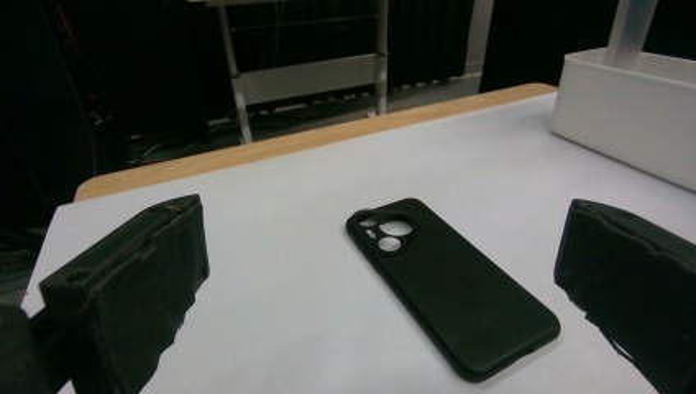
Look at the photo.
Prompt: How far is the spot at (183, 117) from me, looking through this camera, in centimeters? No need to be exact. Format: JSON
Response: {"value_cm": 164}

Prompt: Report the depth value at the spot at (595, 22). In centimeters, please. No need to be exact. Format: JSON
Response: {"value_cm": 109}

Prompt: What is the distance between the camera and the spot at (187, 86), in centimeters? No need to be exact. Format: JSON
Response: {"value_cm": 154}

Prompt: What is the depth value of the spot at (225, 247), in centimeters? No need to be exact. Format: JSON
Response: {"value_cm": 30}

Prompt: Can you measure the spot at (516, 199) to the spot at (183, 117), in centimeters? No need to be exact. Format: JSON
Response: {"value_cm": 163}

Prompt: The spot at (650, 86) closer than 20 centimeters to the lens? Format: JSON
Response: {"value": false}

